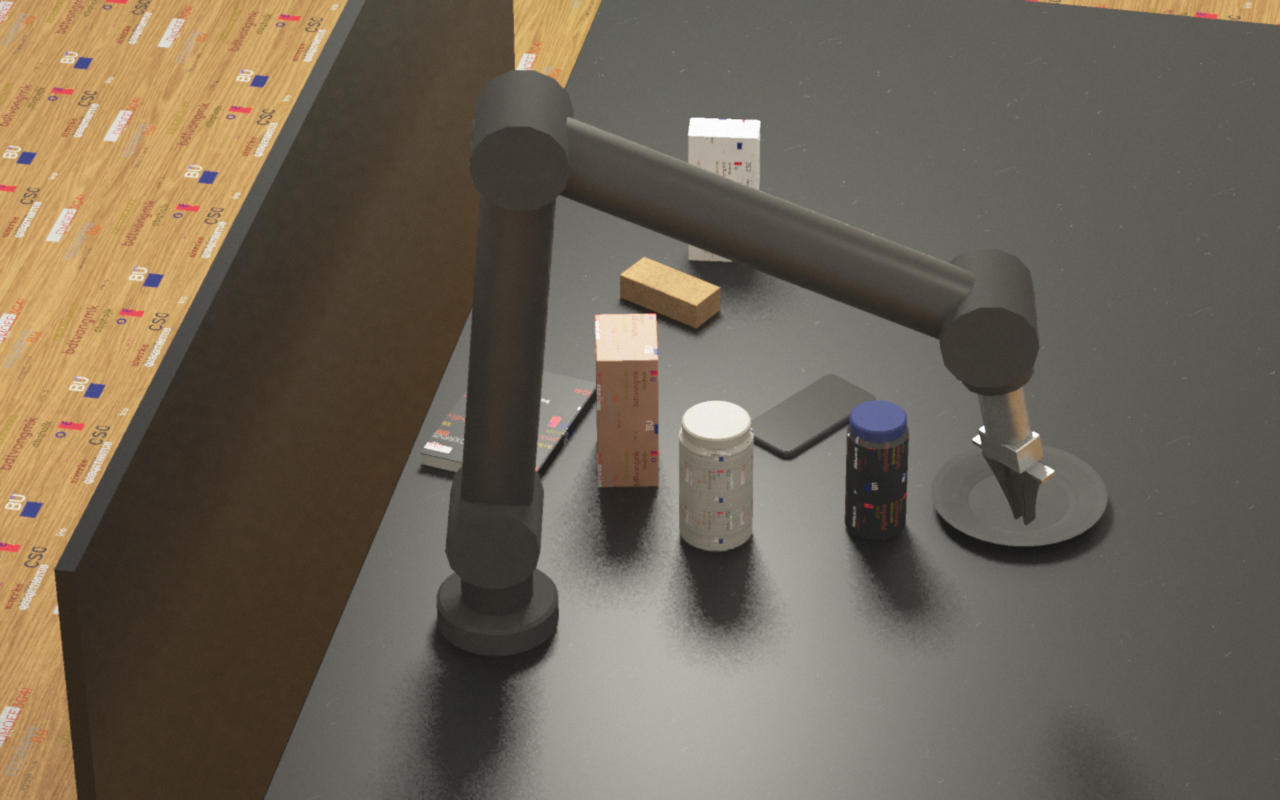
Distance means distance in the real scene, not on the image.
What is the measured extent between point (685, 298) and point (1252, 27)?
980mm

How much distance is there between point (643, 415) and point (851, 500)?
24.4 cm

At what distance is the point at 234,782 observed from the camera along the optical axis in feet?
16.190

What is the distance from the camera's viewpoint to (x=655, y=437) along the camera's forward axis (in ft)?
15.943

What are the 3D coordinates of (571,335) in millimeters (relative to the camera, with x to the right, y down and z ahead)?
(-78, -74, 5138)

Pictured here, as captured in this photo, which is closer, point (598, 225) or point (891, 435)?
point (891, 435)

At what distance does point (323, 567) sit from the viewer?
523.3 cm

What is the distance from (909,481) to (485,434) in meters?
0.589

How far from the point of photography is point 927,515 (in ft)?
15.915

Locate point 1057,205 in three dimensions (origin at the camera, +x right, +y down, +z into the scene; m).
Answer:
(0.497, -0.232, 5.357)

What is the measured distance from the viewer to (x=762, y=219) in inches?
172.07

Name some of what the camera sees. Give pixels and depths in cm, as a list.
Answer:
- box (627, 400): 483.1 cm

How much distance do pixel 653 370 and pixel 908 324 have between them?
461mm

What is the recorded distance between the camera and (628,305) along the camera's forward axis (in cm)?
518.8

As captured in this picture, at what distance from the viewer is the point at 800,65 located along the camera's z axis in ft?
18.461

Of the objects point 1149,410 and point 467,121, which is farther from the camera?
point 467,121

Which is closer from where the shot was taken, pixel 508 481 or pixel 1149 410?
pixel 508 481

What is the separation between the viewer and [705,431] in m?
4.724
